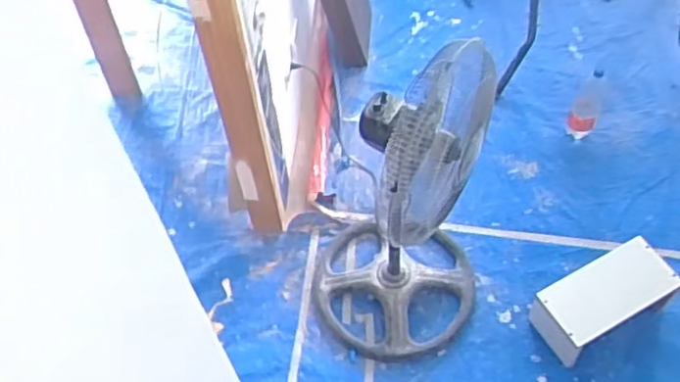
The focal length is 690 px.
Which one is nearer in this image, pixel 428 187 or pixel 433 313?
pixel 428 187

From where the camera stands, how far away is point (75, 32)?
2.41m

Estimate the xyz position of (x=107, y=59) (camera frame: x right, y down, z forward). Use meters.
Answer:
(-0.821, -0.465, 2.439)

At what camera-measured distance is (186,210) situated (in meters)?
2.23

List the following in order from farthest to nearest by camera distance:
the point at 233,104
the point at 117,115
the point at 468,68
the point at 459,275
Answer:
the point at 117,115, the point at 459,275, the point at 233,104, the point at 468,68

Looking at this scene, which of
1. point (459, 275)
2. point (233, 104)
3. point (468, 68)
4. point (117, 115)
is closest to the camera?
point (468, 68)

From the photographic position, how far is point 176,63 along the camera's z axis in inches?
104.25

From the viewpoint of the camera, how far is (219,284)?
2058 mm

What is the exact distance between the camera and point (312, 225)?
2.12 meters

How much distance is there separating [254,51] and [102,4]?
2.927 ft

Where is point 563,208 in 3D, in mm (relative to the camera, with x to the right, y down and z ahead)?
(675, 52, 2085)

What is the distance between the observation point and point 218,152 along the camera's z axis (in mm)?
2344

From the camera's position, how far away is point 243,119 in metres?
1.78

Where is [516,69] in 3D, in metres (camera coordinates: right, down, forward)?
(0.631, -0.435, 2.464)

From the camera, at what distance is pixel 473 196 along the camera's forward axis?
7.034 feet

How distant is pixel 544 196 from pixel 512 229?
0.16 m

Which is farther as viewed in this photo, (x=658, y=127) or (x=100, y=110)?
(x=100, y=110)

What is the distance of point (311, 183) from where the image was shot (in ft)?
7.24

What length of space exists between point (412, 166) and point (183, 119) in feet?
3.81

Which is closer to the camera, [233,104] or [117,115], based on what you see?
[233,104]

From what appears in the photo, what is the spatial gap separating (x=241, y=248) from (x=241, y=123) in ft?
1.63

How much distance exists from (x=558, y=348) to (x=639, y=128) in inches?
33.46

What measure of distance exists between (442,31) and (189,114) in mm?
1012
